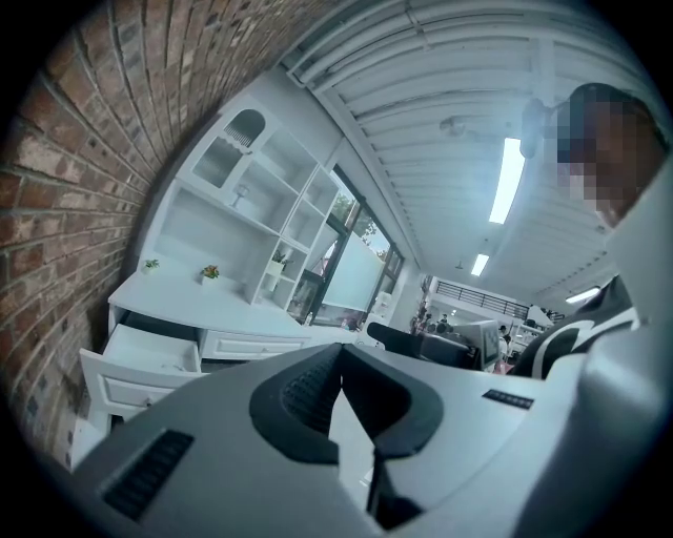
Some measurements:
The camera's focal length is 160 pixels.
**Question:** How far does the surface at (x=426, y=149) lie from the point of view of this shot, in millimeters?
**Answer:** About 1492 mm

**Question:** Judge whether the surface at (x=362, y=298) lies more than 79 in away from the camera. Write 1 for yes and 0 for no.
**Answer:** 1

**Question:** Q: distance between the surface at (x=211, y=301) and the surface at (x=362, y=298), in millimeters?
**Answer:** About 2883 mm

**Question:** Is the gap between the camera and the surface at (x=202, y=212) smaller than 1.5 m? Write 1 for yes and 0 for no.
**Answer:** 1

